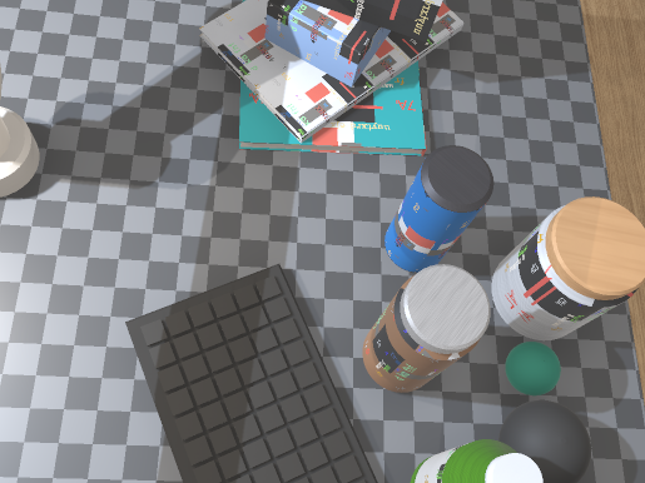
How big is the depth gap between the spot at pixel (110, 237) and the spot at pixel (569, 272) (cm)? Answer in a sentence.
The offset in depth of the spot at pixel (110, 237) relative to the spot at pixel (569, 272) is 9.8 centimetres.

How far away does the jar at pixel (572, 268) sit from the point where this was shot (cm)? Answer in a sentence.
Looking through the camera, the jar at pixel (572, 268) is about 48.5 centimetres away.

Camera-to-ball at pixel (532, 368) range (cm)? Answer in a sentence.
The camera is separated from the ball at pixel (532, 368) by 54.1 centimetres.

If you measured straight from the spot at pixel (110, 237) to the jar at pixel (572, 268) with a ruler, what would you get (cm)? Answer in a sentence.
The vector from the spot at pixel (110, 237) to the jar at pixel (572, 268) has a length of 36.3 centimetres.

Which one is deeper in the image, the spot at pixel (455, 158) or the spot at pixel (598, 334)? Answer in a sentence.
Of the spot at pixel (598, 334) and the spot at pixel (455, 158), the more distant from the viewpoint is the spot at pixel (598, 334).

